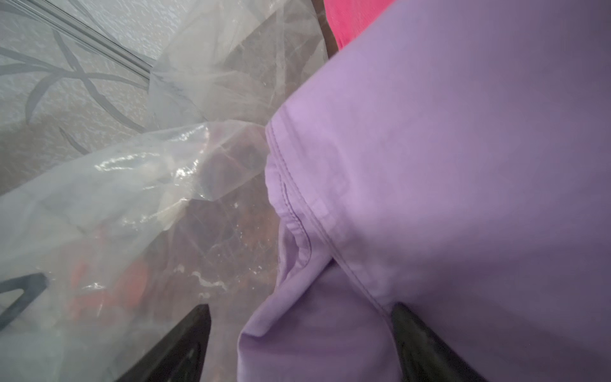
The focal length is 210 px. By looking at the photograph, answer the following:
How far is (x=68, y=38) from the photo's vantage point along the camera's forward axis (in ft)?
1.74

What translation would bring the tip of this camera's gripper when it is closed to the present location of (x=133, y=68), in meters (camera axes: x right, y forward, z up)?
(-0.475, 0.522, 0.381)

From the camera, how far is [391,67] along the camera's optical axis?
0.250 ft

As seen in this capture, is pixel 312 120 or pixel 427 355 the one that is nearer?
pixel 427 355

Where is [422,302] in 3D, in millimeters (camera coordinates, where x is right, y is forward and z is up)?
(51, 88, -43)

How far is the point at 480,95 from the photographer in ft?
0.22

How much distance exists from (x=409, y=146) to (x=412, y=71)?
2.4 cm

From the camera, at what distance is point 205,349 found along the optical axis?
0.299ft

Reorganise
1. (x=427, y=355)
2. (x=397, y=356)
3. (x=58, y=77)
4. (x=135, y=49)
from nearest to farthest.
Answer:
(x=427, y=355), (x=397, y=356), (x=58, y=77), (x=135, y=49)

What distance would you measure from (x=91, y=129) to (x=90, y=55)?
0.597ft

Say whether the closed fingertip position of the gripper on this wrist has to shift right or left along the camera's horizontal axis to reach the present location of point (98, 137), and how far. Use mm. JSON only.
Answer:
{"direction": "left", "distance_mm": 523}

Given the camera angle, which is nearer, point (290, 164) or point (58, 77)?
point (290, 164)

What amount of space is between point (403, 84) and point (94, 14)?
0.76 meters

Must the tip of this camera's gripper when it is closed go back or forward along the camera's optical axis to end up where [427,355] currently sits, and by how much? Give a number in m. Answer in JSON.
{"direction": "back", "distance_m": 0.026}

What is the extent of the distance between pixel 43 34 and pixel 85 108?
0.525 feet

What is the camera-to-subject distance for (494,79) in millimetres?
65

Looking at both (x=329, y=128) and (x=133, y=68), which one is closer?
(x=329, y=128)

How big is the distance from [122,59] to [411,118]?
2.643 ft

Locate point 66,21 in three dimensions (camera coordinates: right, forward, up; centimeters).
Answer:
(-55.3, 51.2, 37.9)

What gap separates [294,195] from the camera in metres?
0.09

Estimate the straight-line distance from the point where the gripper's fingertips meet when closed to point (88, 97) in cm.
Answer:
76.1

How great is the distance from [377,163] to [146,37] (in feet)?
2.37

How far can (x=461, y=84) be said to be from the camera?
2.67 inches

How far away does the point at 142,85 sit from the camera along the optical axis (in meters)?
0.64

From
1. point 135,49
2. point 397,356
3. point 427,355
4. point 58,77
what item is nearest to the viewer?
point 427,355

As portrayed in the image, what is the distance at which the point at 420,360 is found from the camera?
0.241ft

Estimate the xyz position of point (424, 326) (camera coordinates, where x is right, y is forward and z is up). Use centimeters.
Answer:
(4.5, 7.7, -4.5)
